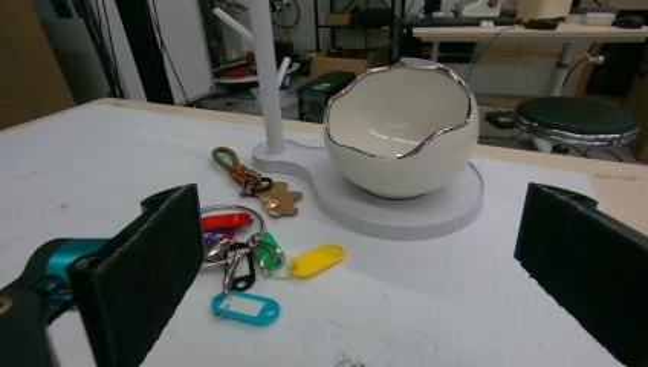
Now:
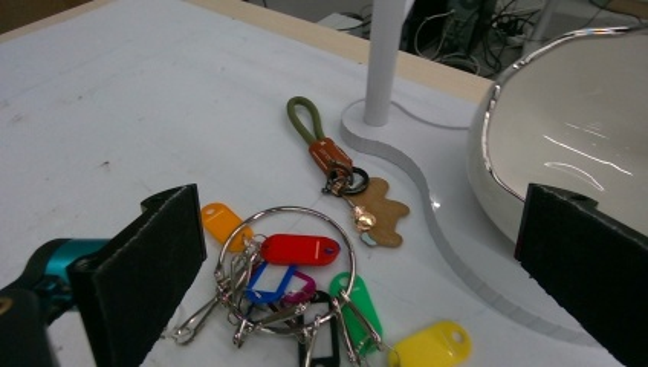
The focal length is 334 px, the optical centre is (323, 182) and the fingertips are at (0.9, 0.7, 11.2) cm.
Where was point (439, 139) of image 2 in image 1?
[320, 155]
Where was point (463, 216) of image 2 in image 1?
[339, 189]
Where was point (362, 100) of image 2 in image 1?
[266, 142]
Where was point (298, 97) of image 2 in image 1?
[220, 147]
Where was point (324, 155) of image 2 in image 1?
[240, 173]
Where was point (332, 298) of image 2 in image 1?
[248, 243]
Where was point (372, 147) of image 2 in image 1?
[275, 166]
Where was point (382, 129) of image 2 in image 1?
[281, 155]
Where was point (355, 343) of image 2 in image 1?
[262, 258]
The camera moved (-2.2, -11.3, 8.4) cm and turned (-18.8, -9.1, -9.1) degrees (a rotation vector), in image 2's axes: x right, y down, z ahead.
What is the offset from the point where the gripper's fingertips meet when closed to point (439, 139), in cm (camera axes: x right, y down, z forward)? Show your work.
In image 1: (320, 155)
Lens distortion: small
Corrected for the turn = (320, 155) rotated by (18.8, 9.1, 9.1) degrees = (390, 41)
Shift in y = 41 - 139 = -98 px
Pixels from centre = 41 - 182 = -141 px
Depth = (focal length * move down - pixels from centre * move ahead) / shift = (334 * (-11.3) - (-141) * 8.4) / (-98) = (-3774.2 - (-1184.4)) / (-98) = -2589.8 / (-98) = 26.4 cm
Right of the camera = (x - centre x) * depth / focal length = (439 - 323) * 26.4 / 334 = 9.2 cm
Down from the camera = (y - centre y) * depth / focal length = (139 - 182) * 26.4 / 334 = -3.4 cm
Offset = (right, down, depth) - fingertips = (9.2, -3.4, 26.4) - (0.9, 0.7, 11.2) = (8.3, -4.1, 15.2) cm
Between the fingers? no
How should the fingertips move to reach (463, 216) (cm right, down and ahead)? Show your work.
In image 1: (339, 189)
Lens distortion: small
Corrected for the turn = (339, 189) rotated by (18.8, 9.1, 9.1) degrees = (403, 82)
Shift in y = 82 - 216 = -134 px
Pixels from centre = 82 - 182 = -100 px
Depth = (focal length * move down - pixels from centre * move ahead) / shift = (334 * (-11.3) - (-100) * 8.4) / (-134) = (-3774.2 - (-840)) / (-134) = -2934.2 / (-134) = 21.9 cm
Right of the camera = (x - centre x) * depth / focal length = (463 - 323) * 21.9 / 334 = 9.2 cm
Down from the camera = (y - centre y) * depth / focal length = (216 - 182) * 21.9 / 334 = 2.2 cm
Offset = (right, down, depth) - fingertips = (9.2, 2.2, 21.9) - (0.9, 0.7, 11.2) = (8.3, 1.5, 10.7) cm
Between the fingers? no
